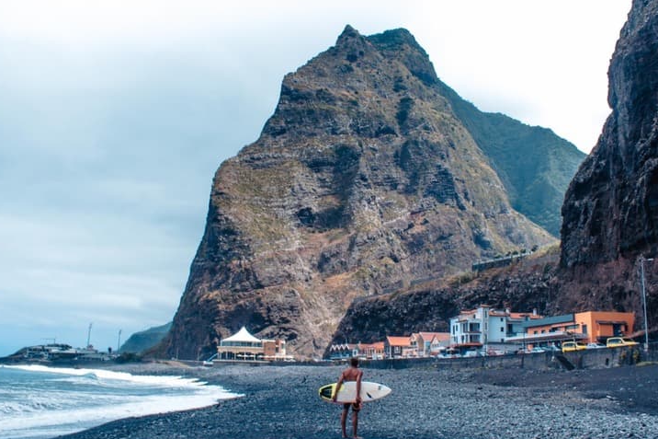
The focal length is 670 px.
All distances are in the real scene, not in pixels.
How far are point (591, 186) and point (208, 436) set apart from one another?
174 ft

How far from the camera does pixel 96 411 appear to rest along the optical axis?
95.7 ft

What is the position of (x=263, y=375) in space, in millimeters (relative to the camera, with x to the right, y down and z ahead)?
(-6260, 14918, 64446)

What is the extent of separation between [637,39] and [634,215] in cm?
1465

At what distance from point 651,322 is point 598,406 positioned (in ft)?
101

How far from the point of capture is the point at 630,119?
5259 centimetres

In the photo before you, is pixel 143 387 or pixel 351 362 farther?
pixel 143 387

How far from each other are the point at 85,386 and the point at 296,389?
27318 mm

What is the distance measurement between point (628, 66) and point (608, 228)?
13216 millimetres

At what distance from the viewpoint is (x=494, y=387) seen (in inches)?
1327

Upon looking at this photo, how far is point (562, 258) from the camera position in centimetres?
6420

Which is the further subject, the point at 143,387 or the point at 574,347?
the point at 143,387

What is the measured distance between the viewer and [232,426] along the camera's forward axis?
17959 millimetres

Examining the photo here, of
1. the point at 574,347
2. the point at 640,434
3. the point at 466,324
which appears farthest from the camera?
the point at 466,324

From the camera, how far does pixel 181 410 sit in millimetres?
26266

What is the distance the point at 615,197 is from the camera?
178 feet

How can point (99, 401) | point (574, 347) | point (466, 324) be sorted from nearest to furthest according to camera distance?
point (99, 401) < point (574, 347) < point (466, 324)

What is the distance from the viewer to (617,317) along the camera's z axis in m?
50.4

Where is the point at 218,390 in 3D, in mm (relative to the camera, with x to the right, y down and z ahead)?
(-7732, 11952, 47270)

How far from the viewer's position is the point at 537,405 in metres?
21.0

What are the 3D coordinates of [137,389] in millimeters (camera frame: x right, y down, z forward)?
(-14580, 12946, 51625)

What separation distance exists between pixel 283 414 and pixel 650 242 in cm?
3737
